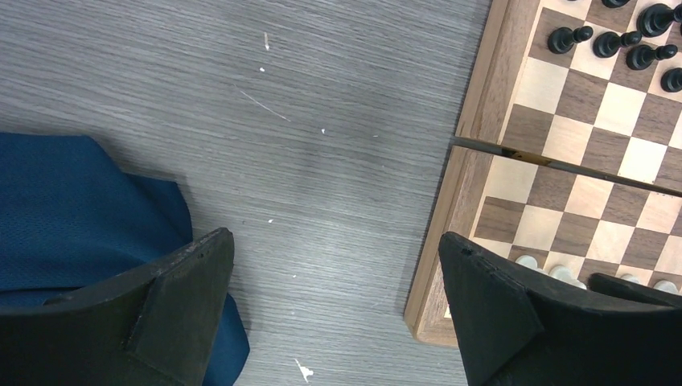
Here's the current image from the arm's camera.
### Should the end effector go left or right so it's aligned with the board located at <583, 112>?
right

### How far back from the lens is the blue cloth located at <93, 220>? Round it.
~7 inches

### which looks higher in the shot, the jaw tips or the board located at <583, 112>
the board located at <583, 112>

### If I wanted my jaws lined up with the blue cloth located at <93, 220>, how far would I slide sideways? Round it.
left by 5 inches

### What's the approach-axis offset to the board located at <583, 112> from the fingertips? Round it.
~4 inches

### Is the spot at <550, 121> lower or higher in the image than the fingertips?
higher

